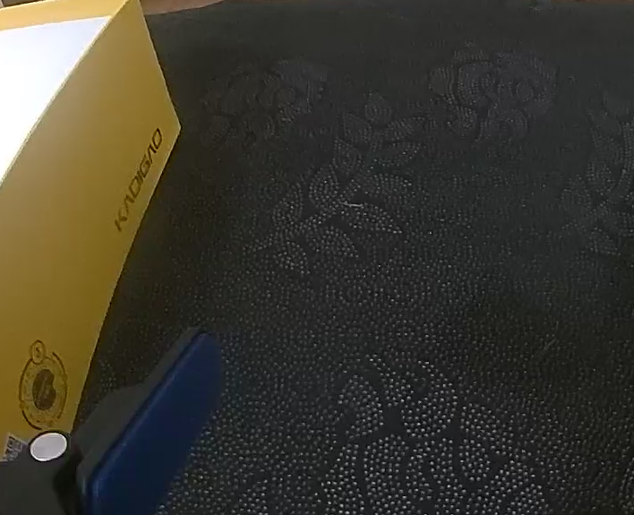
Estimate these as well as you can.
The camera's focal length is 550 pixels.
### What's the z-distance of the dark patterned cloth @ (482, 220) from the camera?
[A] 19cm
[B] 29cm
[C] 64cm
[D] 43cm
[B] 29cm

### Give me the depth of point (146, 202).
[A] 32cm
[B] 9cm
[C] 13cm
[D] 21cm
[A] 32cm

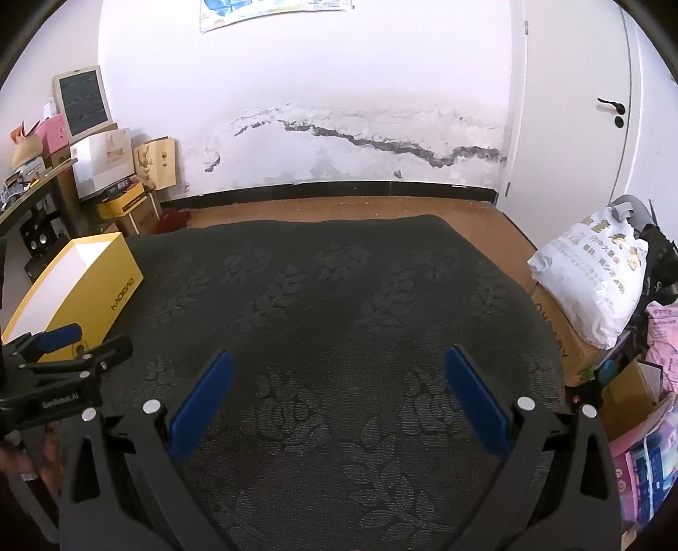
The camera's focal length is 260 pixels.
### What's the z-distance of point (502, 398) from the camera?
[A] 12cm
[B] 2cm
[C] 7cm
[D] 4cm
[C] 7cm

### Give me the depth of point (467, 343).
[A] 30cm
[B] 17cm
[A] 30cm

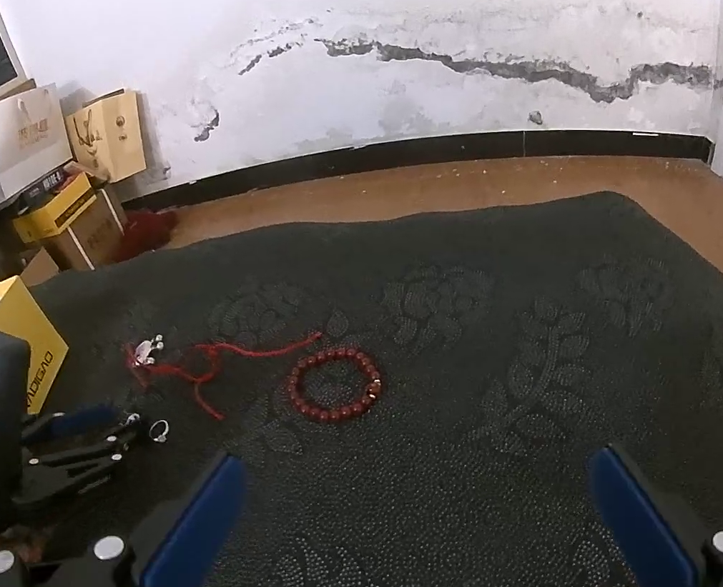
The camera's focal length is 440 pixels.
### What's the z-distance of the dark patterned cloth @ (490, 508) from the camera?
[A] 21cm
[B] 7cm
[C] 12cm
[A] 21cm

### Give me the depth of point (650, 545).
[A] 6cm
[B] 4cm
[A] 6cm

